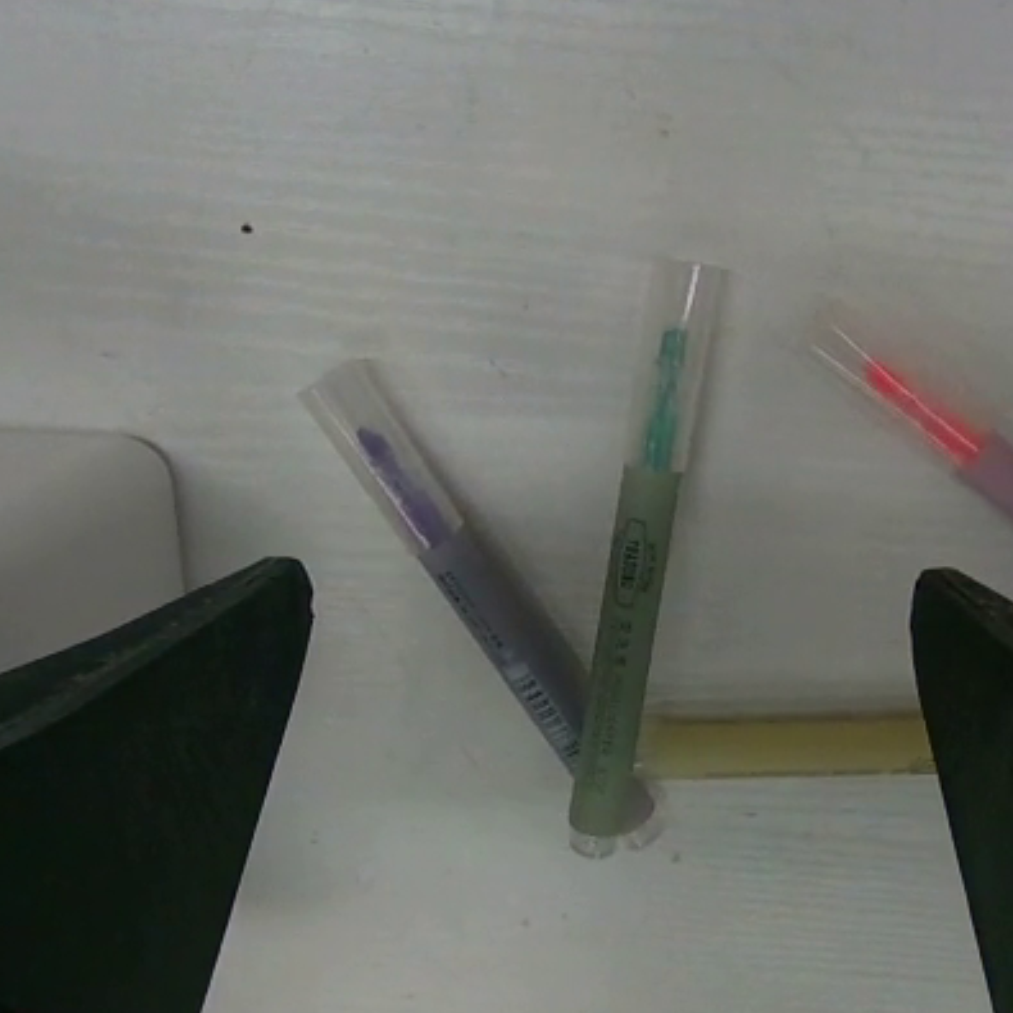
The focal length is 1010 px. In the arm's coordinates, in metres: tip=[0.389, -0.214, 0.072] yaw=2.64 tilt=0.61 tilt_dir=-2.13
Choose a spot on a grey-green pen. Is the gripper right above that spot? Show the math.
Grey-green pen: pixel (634, 596)
Spot straight below the gripper: (604, 488)
Offset right in the image: about 0.005 m
Offset up in the image: about -0.020 m
Image right, in the arm's axes = (cos(yaw), sin(yaw)) = (cos(2.64), sin(2.64)) = (-0.877, 0.481)
Image up, in the arm's axes = (-sin(yaw), cos(yaw)) = (-0.481, -0.877)
Move = offset right * image right + offset up * image up = 0.005 * (-0.877, 0.481) + (-0.020) * (-0.481, -0.877) = (0.005, 0.020) m
Goal = tip + move = (0.389, -0.214) + (0.005, 0.020) = (0.394, -0.194) m
Distance to move = sqrt(0.005^2 + 0.020^2) = 0.021 m
Lined up (within 0.02 m)? 0.021 >= 0.02, so no
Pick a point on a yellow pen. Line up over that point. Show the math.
Yellow pen: pixel (793, 742)
Spot straight below the gripper: (604, 488)
Offset right in the image: about 0.038 m
Offset up in the image: about -0.055 m
Image right, in the arm's axes = (cos(yaw), sin(yaw)) = (cos(2.64), sin(2.64)) = (-0.877, 0.481)
Image up, in the arm's axes = (-sin(yaw), cos(yaw)) = (-0.481, -0.877)
Move = offset right * image right + offset up * image up = 0.038 * (-0.877, 0.481) + (-0.055) * (-0.481, -0.877) = (-0.007, 0.067) m
Goal = tip + move = (0.389, -0.214) + (-0.007, 0.067) = (0.382, -0.147) m
Distance to move = sqrt((-0.007)^2 + 0.067^2) = 0.067 m
Lined up to begin with (within 0.02 m)? 0.067 >= 0.02, so no
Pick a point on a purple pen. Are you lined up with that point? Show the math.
Purple pen: pixel (442, 557)
Spot straight below the gripper: (604, 488)
Offset right in the image: about -0.032 m
Offset up in the image: about -0.014 m
Image right, in the arm's axes = (cos(yaw), sin(yaw)) = (cos(2.64), sin(2.64)) = (-0.877, 0.481)
Image up, in the arm's axes = (-sin(yaw), cos(yaw)) = (-0.481, -0.877)
Move = offset right * image right + offset up * image up = -0.032 * (-0.877, 0.481) + (-0.014) * (-0.481, -0.877) = (0.035, -0.003) m
Goal = tip + move = (0.389, -0.214) + (0.035, -0.003) = (0.424, -0.217) m
Distance to move = sqrt(0.035^2 + (-0.003)^2) = 0.035 m
Lined up (within 0.02 m)? 0.035 >= 0.02, so no
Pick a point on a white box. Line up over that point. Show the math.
White box: pixel (11, 521)
Spot straight below the gripper: (604, 488)
Offset right in the image: about -0.091 m
Offset up in the image: about 0.008 m (measured in the arm's xy plane; from this camera angle, the point appears below the landing spot)
Image right, in the arm's axes = (cos(yaw), sin(yaw)) = (cos(2.64), sin(2.64)) = (-0.877, 0.481)
Image up, in the arm's axes = (-sin(yaw), cos(yaw)) = (-0.481, -0.877)
Move = offset right * image right + offset up * image up = -0.091 * (-0.877, 0.481) + 0.008 * (-0.481, -0.877) = (0.076, -0.051) m
Goal = tip + move = (0.389, -0.214) + (0.076, -0.051) = (0.465, -0.265) m
Distance to move = sqrt(0.076^2 + (-0.051)^2) = 0.092 m
Lined up to begin with (within 0.02 m)? 0.092 >= 0.02, so no
